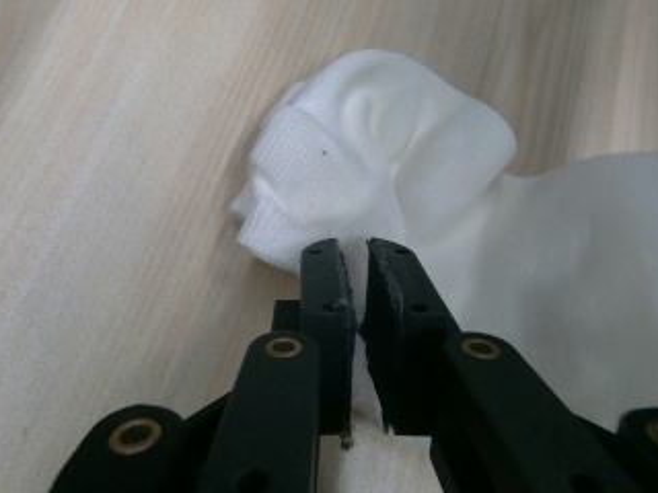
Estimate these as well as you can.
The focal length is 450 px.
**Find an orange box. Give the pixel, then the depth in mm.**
I don't see an orange box.

**Estimate the distance from the camera to the surface at (416, 187).**
Approx. 115 mm

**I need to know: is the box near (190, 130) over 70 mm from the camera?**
The camera can't see the box from here.

